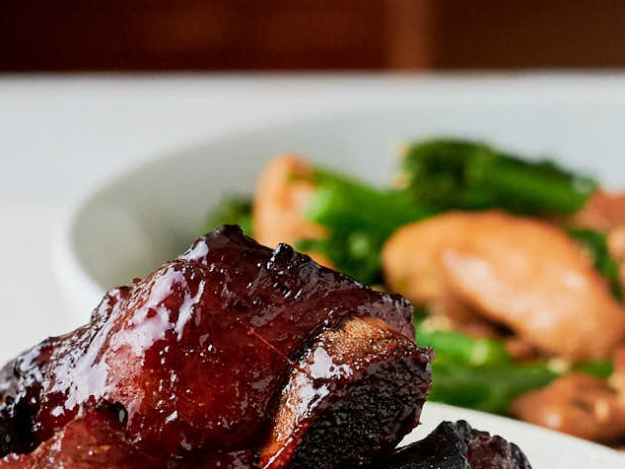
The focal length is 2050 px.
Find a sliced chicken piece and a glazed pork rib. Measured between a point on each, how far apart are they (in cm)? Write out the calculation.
Sliced chicken piece: at (510, 279), depth ≈ 44.6 cm
Glazed pork rib: at (236, 363), depth ≈ 26.6 cm
Offset in the image plane ≈ 5.1 cm
Depth offset = 44.6 - 26.6 = 18.0 cm
Straight-line distance = √(offset in the image plane² + depth offset²) = √(5.1² + 18.0²) = 18.7 cm
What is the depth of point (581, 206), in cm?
51.1
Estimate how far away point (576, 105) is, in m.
0.57
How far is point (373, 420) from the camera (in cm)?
26.5
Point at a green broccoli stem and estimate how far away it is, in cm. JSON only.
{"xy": [490, 179], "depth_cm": 50.8}
